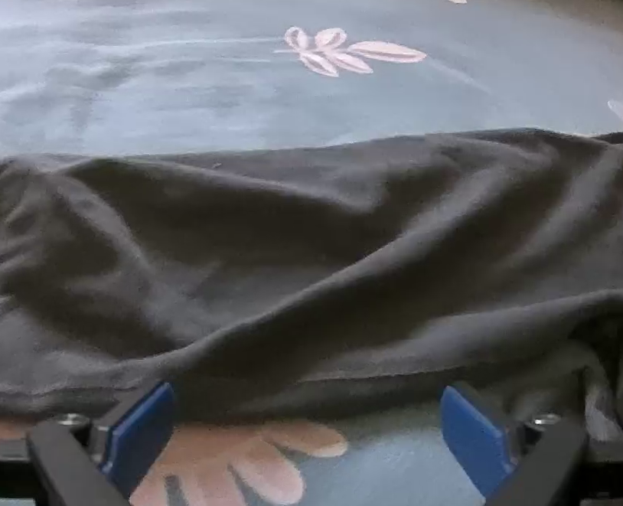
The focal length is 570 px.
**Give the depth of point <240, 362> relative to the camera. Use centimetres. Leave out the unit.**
20.2

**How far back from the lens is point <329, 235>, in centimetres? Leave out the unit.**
26.8

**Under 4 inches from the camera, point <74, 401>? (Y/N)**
N

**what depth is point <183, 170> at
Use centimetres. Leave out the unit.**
25.6

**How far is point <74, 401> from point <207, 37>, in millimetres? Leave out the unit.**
312

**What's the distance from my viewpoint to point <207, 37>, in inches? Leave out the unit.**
16.1

